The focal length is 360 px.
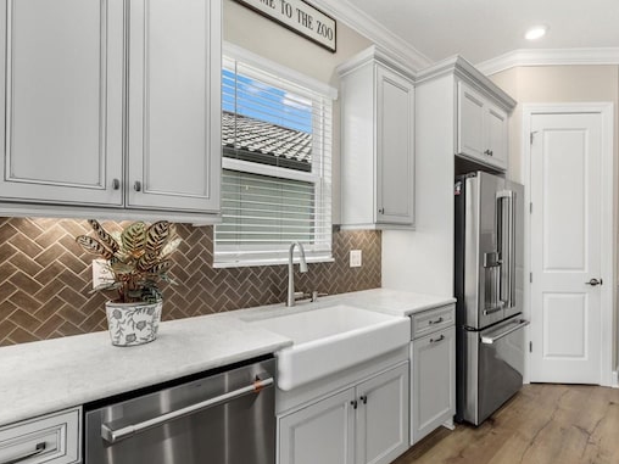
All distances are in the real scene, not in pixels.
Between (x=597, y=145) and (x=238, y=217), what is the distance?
3228 mm

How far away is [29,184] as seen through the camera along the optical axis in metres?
1.14

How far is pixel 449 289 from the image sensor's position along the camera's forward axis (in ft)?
8.04

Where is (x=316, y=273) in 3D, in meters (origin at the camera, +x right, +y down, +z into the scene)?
(0.05, 0.28, 2.39)

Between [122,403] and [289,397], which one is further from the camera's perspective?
[289,397]

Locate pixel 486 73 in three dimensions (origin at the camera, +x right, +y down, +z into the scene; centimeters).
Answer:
(173, -154, 348)

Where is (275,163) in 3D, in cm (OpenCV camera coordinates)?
(-21, -42, 225)

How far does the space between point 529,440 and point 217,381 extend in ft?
7.28

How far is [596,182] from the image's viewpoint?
10.2 feet

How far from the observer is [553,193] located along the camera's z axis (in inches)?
125

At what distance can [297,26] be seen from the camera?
2.32 meters

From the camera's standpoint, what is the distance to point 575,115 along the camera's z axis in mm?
3186

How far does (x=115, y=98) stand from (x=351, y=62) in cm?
164

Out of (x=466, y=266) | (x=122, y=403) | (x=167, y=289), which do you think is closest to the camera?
(x=122, y=403)

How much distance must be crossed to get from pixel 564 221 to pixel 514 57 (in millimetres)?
1546

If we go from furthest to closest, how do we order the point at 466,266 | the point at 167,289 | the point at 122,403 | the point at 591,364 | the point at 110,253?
the point at 591,364
the point at 466,266
the point at 167,289
the point at 110,253
the point at 122,403

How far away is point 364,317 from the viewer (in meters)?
2.15

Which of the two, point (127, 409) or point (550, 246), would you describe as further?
point (550, 246)

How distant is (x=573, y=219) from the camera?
314 centimetres

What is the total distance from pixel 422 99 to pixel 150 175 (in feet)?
6.74

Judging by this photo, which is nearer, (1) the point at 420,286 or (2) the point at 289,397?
(2) the point at 289,397

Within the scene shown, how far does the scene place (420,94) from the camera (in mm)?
2645

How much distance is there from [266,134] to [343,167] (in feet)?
2.03
